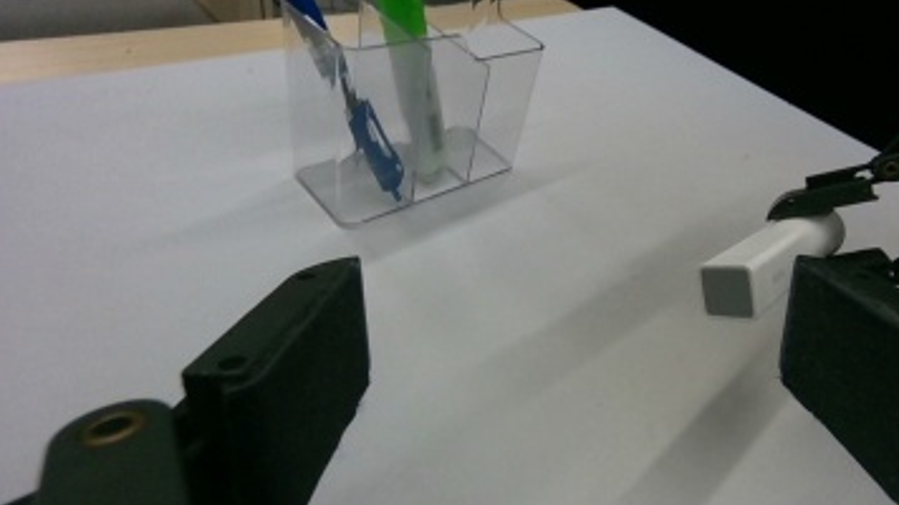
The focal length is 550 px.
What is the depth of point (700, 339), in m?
0.291
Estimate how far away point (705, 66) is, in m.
0.599
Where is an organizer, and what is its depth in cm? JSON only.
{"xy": [428, 94], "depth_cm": 27.0}
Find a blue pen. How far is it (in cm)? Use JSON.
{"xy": [369, 140], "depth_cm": 26.5}
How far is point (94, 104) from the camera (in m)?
0.320
